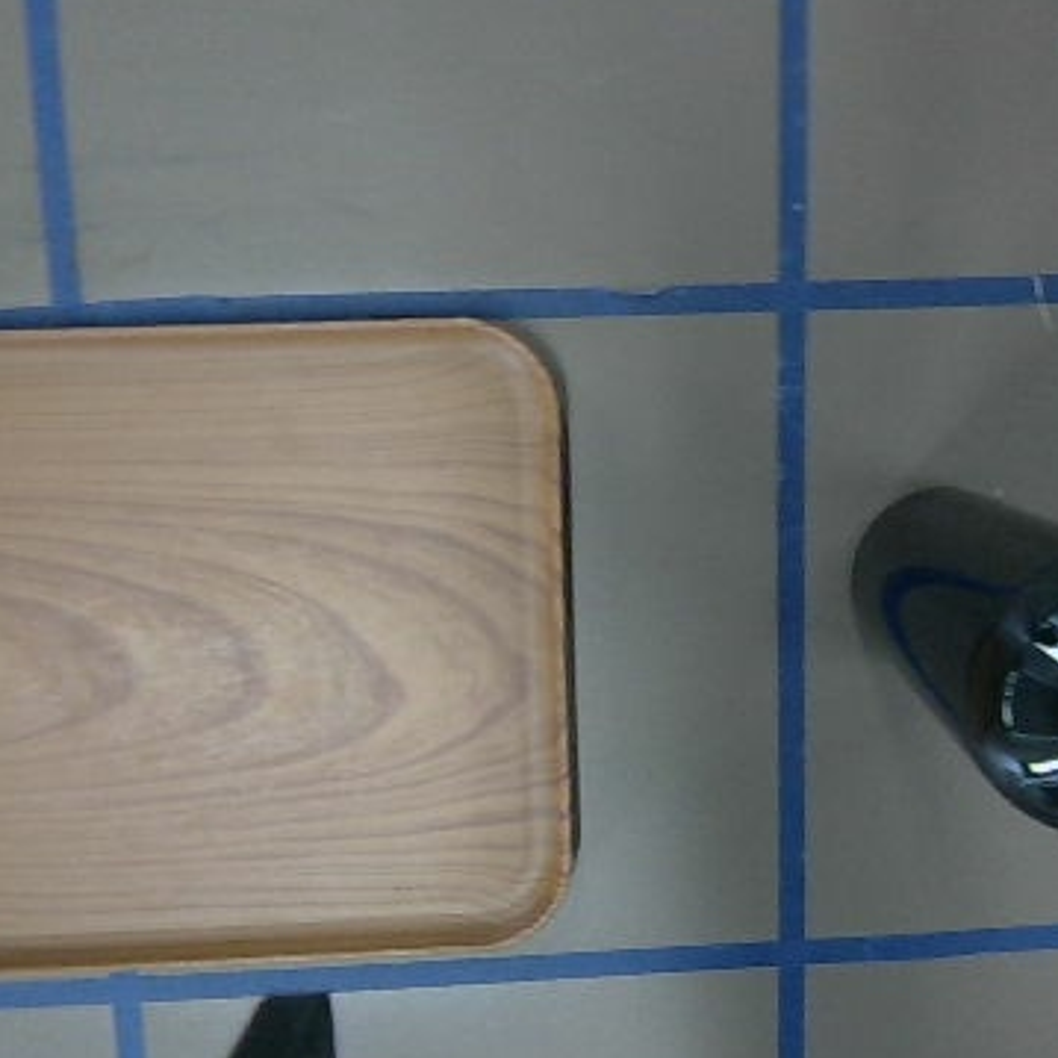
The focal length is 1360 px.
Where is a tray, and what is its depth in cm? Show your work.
Location: (113, 646)
Endpoints: (114, 332), (131, 966)
Size in the image = sqrt((131 - 114)^2 + (966 - 332)^2) = 634 px
True size ≈ 22.6 cm
Depth = focal length * true size / size in the image = 1360 * 22.6 / 634 = 48.5 cm
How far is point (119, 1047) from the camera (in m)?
0.496
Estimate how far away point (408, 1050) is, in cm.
50.3
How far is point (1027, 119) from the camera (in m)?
0.463
